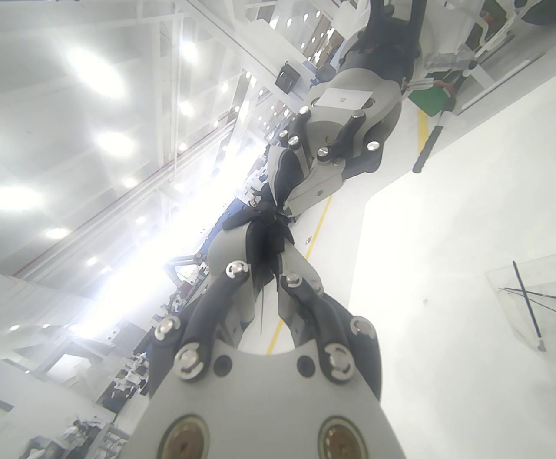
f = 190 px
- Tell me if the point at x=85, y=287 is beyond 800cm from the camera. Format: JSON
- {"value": true}
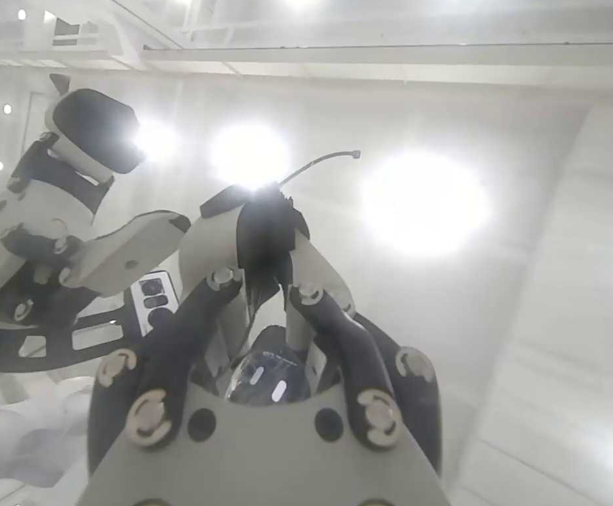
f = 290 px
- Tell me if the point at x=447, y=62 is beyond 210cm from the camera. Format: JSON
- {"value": true}
